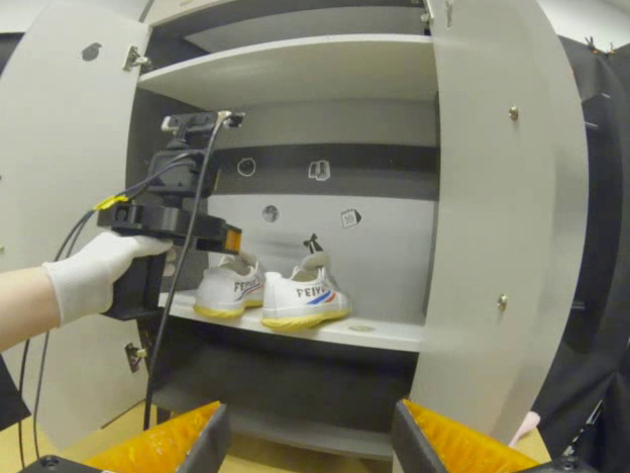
[request] how far away is the spot at pixel [348, 289] from the camera in this shot
[millimetres]
[reply] 643 mm
[request] Between the spot at pixel [427, 228] and the spot at pixel [352, 436], which is further from where the shot was taken?
[reply] the spot at pixel [427, 228]
[request] delta depth the spot at pixel [250, 447] vs the spot at pixel [394, 61]? [millimetres]
[reply] 82 mm
[request] I'm wondering how far the spot at pixel [394, 61] is from the spot at pixel [348, 289]. [millimetres]
[reply] 487 mm
[request] If you stretched a string from the spot at pixel [352, 436] straight to the spot at pixel [250, 447], how long would it be? [millimetres]
[reply] 236 mm
[request] Estimate the distance that separates the spot at pixel [145, 381] and the spot at pixel [396, 187]. [millimetres]
[reply] 623 mm
